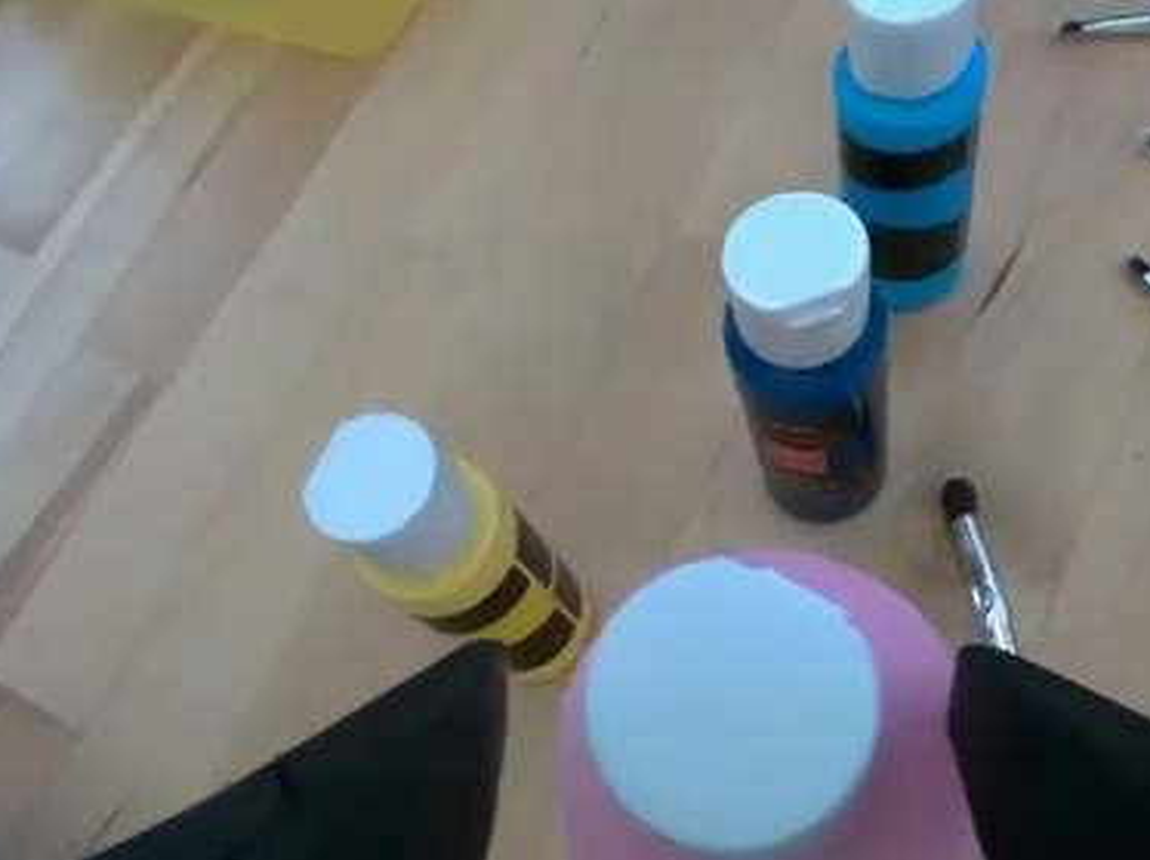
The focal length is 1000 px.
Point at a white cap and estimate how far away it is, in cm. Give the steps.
Location: (732, 676)
Endpoints: (598, 639), (861, 781)
Span in pixels = sqrt((861 - 598)^2 + (781 - 639)^2) = 299 px
True span ≈ 3.0 cm
Distance = focal length * true span / span in pixels = 1000 * 3.0 / 299 = 10.0 cm
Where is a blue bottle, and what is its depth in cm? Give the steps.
Location: (911, 72)
Endpoints: (840, 129), (978, 129)
Span in pixels = 978 - 840 = 138 px
True span ≈ 3.0 cm
Distance = focal length * true span / span in pixels = 1000 * 3.0 / 138 = 21.7 cm
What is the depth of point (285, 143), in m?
0.37
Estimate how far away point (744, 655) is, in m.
0.10
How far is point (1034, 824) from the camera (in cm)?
8.8
